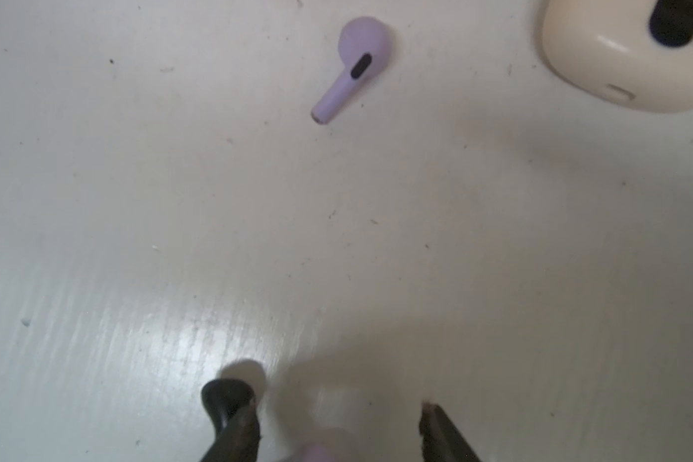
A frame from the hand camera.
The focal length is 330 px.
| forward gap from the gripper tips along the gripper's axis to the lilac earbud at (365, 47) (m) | 0.06 |
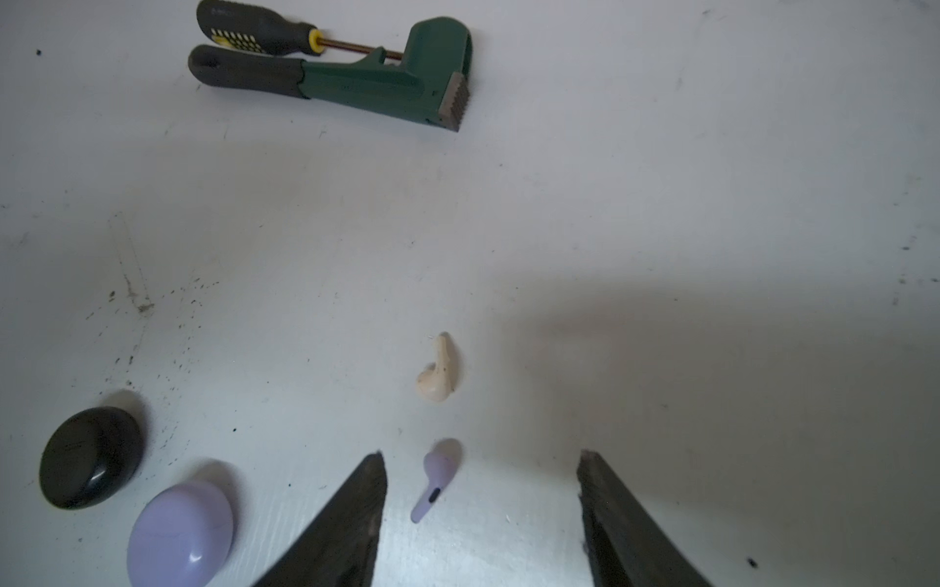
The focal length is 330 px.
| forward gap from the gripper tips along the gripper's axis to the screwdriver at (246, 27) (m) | 0.23 |
